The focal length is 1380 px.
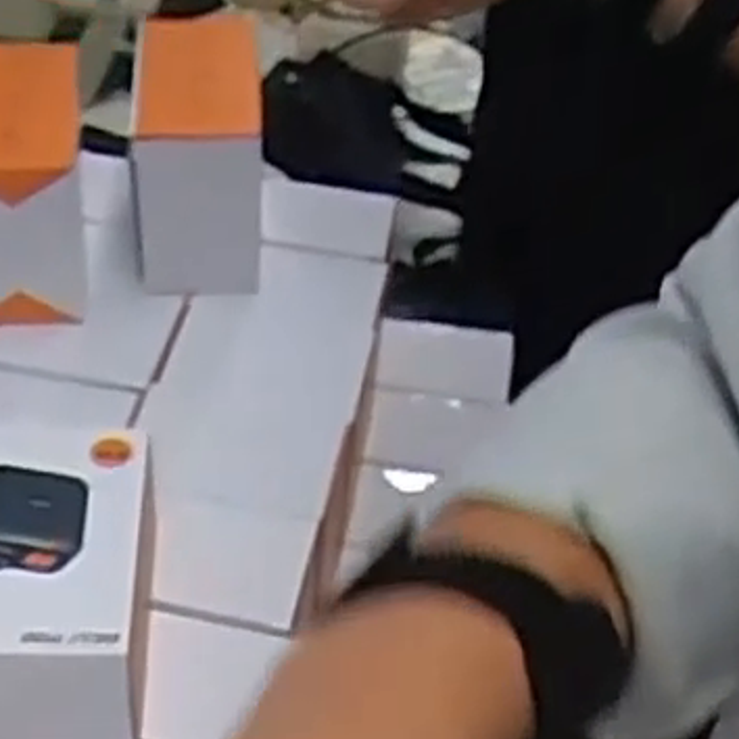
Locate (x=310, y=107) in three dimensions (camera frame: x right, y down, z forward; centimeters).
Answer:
(-5.3, -23.2, 121.7)

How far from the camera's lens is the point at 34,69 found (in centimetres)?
68.8

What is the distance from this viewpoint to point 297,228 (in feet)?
2.556

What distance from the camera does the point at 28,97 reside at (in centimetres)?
66.9

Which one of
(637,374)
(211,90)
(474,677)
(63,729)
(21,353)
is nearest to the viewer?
(474,677)

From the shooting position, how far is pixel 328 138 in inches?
49.77

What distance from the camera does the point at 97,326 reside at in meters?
0.713

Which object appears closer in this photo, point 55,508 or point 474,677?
point 474,677

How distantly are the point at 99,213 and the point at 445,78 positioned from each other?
0.697m

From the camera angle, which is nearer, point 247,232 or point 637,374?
point 637,374

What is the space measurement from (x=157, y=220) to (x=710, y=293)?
36.2 centimetres

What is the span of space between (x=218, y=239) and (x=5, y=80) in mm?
137

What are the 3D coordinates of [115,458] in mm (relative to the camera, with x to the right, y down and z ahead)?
(-101, 35, 548)

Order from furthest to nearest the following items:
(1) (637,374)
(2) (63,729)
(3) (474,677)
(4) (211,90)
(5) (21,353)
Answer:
(4) (211,90), (5) (21,353), (2) (63,729), (1) (637,374), (3) (474,677)

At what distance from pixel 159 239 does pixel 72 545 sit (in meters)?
0.241

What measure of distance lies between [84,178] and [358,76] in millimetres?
555

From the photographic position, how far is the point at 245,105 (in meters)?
0.784

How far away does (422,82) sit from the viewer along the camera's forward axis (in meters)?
1.391

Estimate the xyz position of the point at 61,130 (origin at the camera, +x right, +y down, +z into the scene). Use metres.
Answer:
(-0.150, -0.117, 0.663)

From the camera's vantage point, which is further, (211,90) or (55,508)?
(211,90)

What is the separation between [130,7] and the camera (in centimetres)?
111.7

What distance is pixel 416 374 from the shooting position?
2.885 ft

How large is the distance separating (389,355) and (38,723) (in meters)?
0.420
